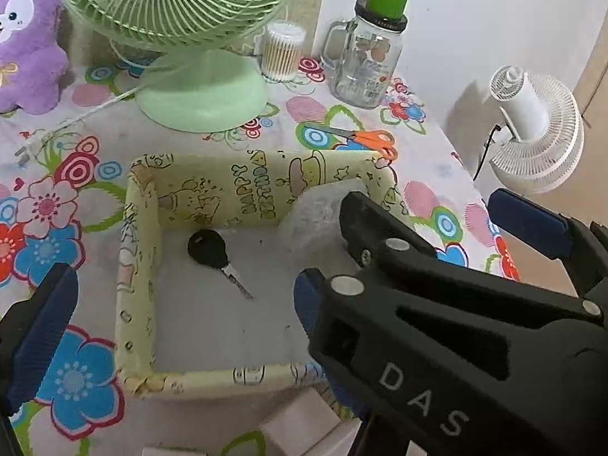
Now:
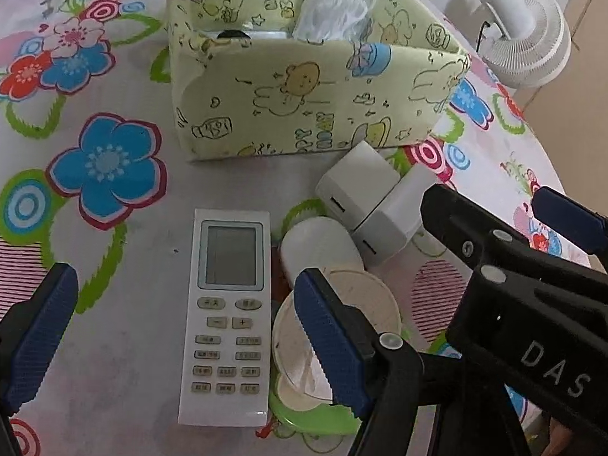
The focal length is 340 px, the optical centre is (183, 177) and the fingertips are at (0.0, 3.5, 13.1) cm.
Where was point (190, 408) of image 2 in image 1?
out of view
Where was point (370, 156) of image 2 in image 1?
[313, 404]
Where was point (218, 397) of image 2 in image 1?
out of view
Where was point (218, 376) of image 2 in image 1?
out of view
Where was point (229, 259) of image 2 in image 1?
out of view
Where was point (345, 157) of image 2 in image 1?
[289, 404]
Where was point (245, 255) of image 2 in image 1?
out of view
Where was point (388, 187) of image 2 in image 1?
[323, 432]
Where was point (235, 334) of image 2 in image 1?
out of view
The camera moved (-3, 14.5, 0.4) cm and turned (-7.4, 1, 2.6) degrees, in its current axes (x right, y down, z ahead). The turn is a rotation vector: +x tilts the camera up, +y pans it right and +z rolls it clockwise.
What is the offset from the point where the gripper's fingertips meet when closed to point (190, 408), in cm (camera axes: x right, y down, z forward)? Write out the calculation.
In image 1: out of view, so can't triangulate
Estimated depth ≈ 13.8 cm
Right of the camera ≈ 0.3 cm
Down from the camera ≈ 11.2 cm
Offset = (right, down, depth) - fingertips = (0.3, 11.2, 13.8) - (0.0, 3.5, 13.1) = (0.3, 7.7, 0.7) cm
Between the fingers? no
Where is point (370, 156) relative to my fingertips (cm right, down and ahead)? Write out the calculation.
In image 1: (313, 404)
Lens distortion: too large to triangulate
Estimated depth ≈ 20.5 cm
Right of the camera ≈ 12.7 cm
Down from the camera ≈ -1.4 cm
Offset = (right, down, depth) - fingertips = (12.7, -1.4, 20.5) - (0.0, 3.5, 13.1) = (12.7, -4.9, 7.4) cm
Between the fingers? no
